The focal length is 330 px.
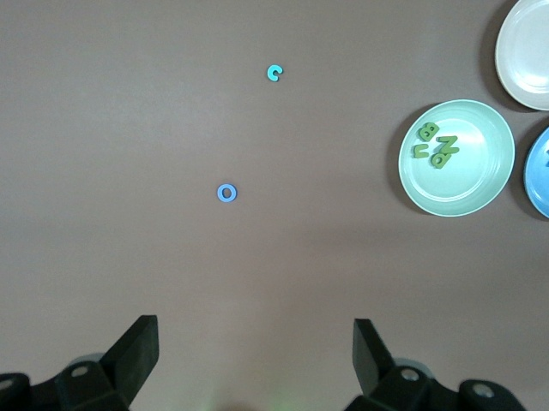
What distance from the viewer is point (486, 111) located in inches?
21.53

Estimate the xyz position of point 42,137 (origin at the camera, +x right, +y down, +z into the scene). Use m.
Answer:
(-0.406, -0.125, 0.570)

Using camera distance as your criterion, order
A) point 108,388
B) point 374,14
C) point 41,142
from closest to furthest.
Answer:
point 108,388 < point 374,14 < point 41,142

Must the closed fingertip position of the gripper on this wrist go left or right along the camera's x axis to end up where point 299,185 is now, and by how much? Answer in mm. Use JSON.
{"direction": "right", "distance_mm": 50}

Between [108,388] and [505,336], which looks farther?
[505,336]

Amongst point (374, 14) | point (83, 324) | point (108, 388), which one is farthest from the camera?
point (83, 324)

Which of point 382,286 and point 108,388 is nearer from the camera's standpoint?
point 108,388

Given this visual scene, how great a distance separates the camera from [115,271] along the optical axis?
0.622 m

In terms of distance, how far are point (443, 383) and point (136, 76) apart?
0.827 m

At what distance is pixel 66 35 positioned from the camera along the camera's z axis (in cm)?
53.8

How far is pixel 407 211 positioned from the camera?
603 mm

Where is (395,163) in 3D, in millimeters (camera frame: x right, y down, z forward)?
(209, -81, 585)

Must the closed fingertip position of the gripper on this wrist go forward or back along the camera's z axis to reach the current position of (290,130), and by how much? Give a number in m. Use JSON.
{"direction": "forward", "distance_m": 0.408}

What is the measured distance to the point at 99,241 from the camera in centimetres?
61.0

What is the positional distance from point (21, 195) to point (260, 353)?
53.1cm

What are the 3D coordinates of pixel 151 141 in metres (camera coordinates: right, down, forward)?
(-0.218, -0.117, 0.574)

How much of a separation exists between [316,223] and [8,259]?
57.8cm

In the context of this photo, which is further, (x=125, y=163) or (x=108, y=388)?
(x=125, y=163)

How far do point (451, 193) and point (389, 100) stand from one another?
0.657ft

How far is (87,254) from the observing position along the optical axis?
61.5cm

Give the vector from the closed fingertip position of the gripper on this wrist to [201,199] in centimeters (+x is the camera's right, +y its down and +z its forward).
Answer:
(-12.6, -7.9, 43.1)

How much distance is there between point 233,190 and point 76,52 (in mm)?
343

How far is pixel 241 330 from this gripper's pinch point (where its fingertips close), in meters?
0.518

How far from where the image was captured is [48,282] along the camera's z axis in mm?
624

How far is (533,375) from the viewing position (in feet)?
2.214

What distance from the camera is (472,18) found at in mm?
537

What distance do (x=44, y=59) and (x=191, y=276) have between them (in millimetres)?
444
